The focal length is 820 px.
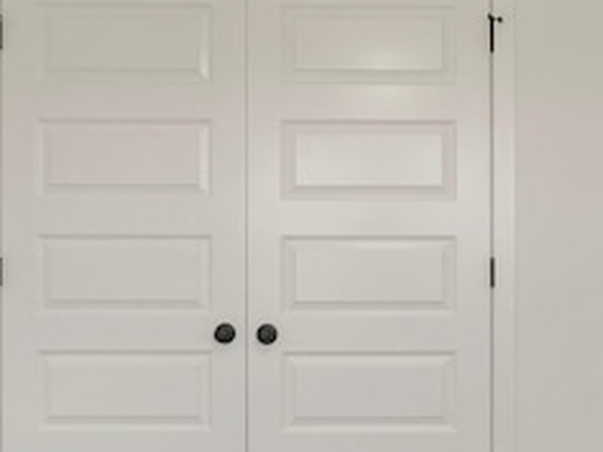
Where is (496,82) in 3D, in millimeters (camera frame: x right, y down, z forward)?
(647, -468, 2659)

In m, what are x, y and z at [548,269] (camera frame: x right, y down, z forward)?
(0.81, 0.14, 2.61)

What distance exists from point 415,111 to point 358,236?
0.45 meters

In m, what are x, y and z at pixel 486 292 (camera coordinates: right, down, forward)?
(0.62, 0.22, 2.66)

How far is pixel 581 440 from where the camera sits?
101 inches

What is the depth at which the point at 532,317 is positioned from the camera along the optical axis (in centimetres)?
261

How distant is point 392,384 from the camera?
269cm

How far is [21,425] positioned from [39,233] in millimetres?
633

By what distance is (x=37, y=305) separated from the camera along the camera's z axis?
2.84 metres

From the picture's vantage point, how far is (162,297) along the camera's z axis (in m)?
2.79

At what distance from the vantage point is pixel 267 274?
9.01 feet

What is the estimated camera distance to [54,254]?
2841 mm

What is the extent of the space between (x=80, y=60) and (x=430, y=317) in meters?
1.43

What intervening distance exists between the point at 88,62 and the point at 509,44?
4.54 ft

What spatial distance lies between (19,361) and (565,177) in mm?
1892

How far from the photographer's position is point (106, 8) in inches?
112

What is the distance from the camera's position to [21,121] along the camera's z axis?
113 inches

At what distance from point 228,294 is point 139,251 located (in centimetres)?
33
